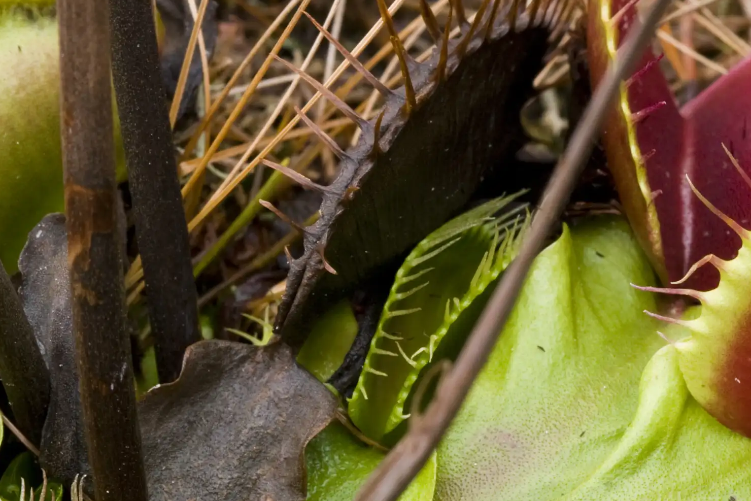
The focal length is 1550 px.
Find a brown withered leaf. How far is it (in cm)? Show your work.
Pixel: (54, 347)
Opposite edges: (44, 217), (70, 482)
Size in pixels = √((70 - 44)² + (482 - 217)²) = 266 px
Actual size ≈ 1.5 cm
Depth = focal length × actual size / size in pixels = 1550 × 1.5 / 266 = 8.7 cm
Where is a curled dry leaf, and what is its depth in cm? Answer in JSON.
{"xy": [231, 444], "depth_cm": 8.8}
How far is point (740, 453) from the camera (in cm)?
9.0
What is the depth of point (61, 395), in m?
0.086
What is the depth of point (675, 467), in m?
0.089
